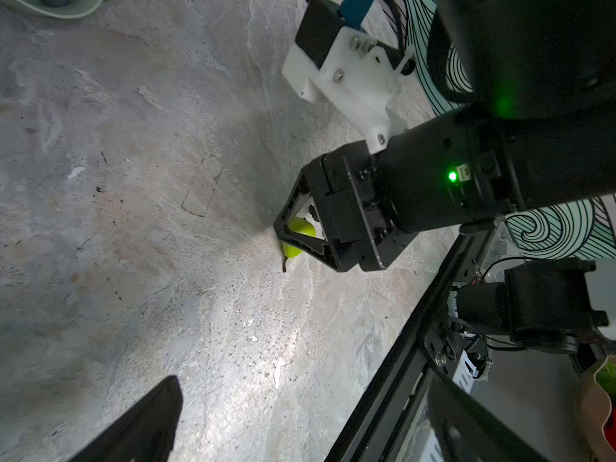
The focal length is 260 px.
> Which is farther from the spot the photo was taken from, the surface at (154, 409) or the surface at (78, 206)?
The surface at (78, 206)
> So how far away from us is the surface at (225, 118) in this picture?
24.7 cm
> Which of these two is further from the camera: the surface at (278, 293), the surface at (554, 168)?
The surface at (278, 293)
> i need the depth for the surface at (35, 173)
16.3 cm
